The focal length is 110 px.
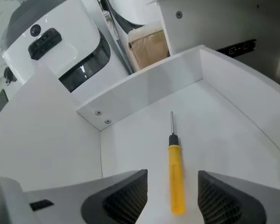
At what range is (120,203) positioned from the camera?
0.070m

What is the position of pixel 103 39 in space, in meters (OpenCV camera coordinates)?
(-0.222, -0.405, 0.610)

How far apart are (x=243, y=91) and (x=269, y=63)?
1.242 ft

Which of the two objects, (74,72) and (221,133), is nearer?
(221,133)

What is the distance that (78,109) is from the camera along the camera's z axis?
0.804 feet

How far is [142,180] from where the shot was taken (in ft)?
0.321

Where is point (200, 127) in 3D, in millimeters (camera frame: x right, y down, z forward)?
(103, 26, 176)

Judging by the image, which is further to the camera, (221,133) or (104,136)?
(104,136)

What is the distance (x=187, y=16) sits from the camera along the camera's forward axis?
0.566 feet

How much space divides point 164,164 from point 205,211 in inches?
3.86

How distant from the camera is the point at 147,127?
0.764ft

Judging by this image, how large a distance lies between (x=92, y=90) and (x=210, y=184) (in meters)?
0.702

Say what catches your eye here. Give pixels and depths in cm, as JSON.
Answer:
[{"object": "screwdriver", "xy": [176, 177], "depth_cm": 13.5}, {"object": "open white drawer", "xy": [233, 124], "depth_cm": 14.6}]

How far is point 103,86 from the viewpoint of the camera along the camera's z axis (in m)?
0.685

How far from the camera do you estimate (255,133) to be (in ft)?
0.377

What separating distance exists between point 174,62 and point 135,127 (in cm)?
15.7

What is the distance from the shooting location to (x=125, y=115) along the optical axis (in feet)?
0.911

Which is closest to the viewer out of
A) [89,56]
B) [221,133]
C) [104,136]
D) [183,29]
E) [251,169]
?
[251,169]
